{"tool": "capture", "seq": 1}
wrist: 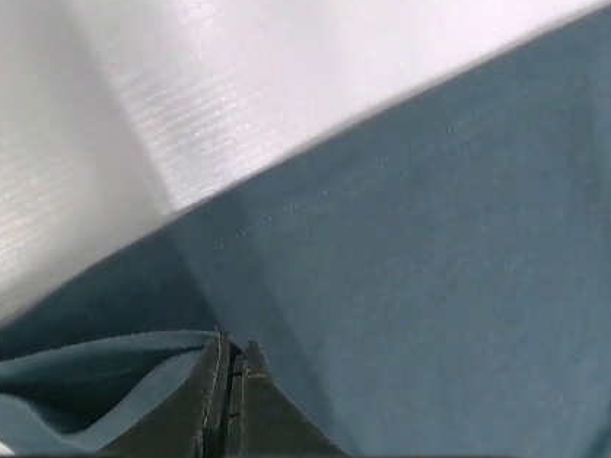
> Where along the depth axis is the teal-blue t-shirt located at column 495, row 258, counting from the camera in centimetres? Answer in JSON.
{"answer_cm": 24}
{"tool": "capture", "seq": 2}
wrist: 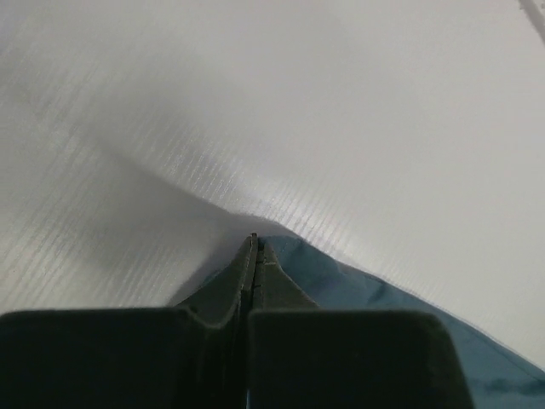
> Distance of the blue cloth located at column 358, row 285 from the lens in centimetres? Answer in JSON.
{"answer_cm": 19}
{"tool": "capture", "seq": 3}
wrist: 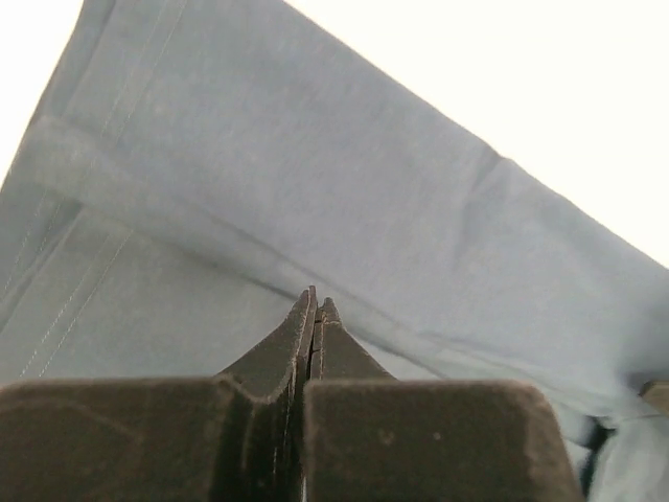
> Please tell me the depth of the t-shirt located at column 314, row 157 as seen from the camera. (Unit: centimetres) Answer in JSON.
{"answer_cm": 20}
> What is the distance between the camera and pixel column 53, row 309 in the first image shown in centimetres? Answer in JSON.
{"answer_cm": 18}
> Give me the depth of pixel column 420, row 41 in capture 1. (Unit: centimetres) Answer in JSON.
{"answer_cm": 20}
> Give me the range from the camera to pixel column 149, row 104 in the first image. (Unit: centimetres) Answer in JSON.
{"answer_cm": 17}
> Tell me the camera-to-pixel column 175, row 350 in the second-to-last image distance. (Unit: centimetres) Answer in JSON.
{"answer_cm": 4}
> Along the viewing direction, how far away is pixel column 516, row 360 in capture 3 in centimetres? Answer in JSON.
{"answer_cm": 26}
